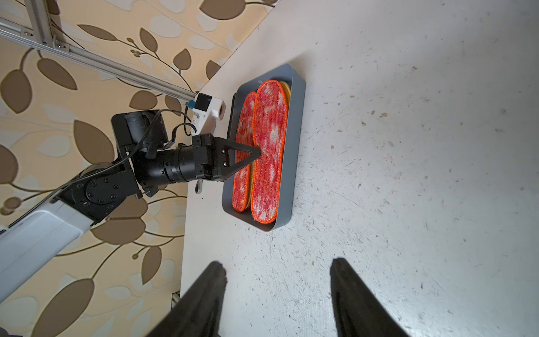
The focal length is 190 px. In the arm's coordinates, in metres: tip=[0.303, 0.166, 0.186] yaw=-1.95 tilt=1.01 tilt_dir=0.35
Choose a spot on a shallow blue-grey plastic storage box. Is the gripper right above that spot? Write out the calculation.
Shallow blue-grey plastic storage box: pixel (295, 146)
Where the gripper would land: (389, 238)
Offset right in the picture: about -0.122 m
Offset up in the picture: about 0.126 m
Picture right, in the arm's axes = (cos(yaw), sin(yaw)) = (cos(-1.95), sin(-1.95)) = (-0.370, -0.929)
Picture up, in the arm's axes = (-sin(yaw), cos(yaw)) = (0.929, -0.370)
Move = offset right * picture right + offset up * picture up = -0.122 * (-0.370, -0.929) + 0.126 * (0.929, -0.370) = (0.162, 0.067) m
Goal = tip + move = (0.303, 0.166) + (0.162, 0.067) = (0.465, 0.233) m
Length of the move = sqrt(0.162^2 + 0.067^2) = 0.175 m
Lined up (within 0.02 m)? 0.175 >= 0.02, so no
